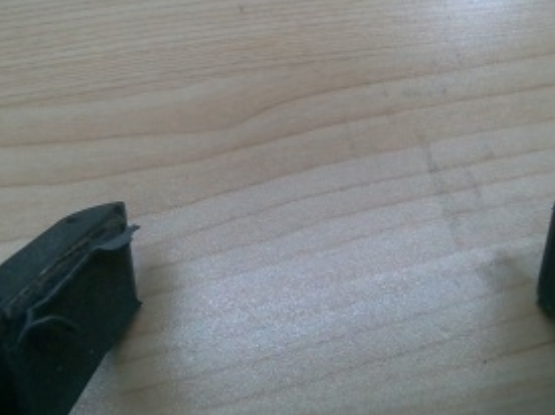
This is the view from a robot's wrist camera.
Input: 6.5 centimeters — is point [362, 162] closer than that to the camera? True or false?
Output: false
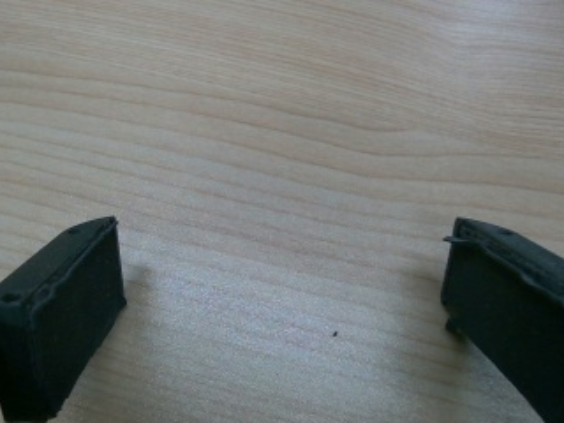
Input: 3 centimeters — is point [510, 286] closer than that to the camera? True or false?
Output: false
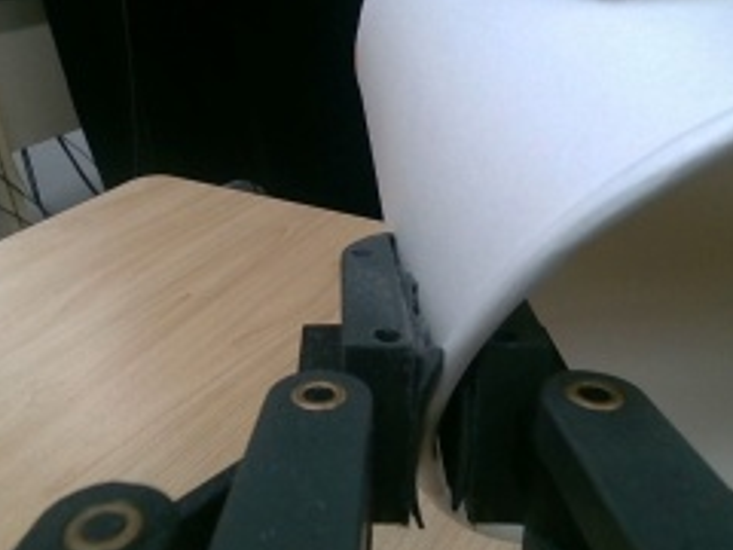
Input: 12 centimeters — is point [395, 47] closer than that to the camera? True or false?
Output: false
